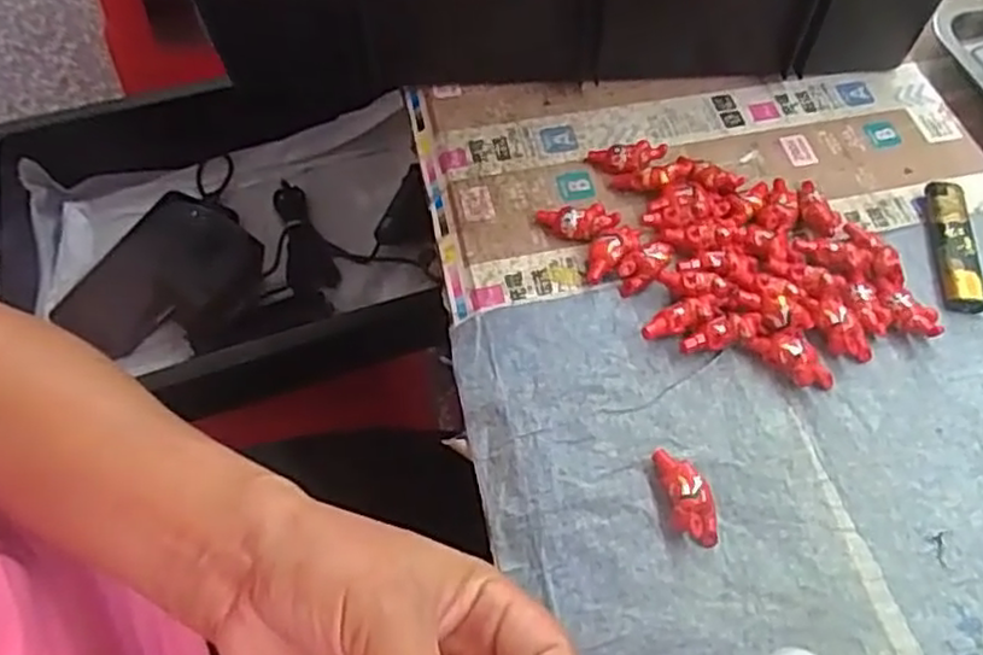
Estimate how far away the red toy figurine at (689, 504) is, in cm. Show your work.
Endpoints: (670, 453), (703, 548)
Actual span ≈ 4.2 cm
Span in the image = √((703 − 670)² + (548 − 453)²) = 101 px
Focal length ≈ 790 px
Distance from the camera = focal length × actual span ÷ span in the image = 790 × 4.2 ÷ 101 = 32.9 cm
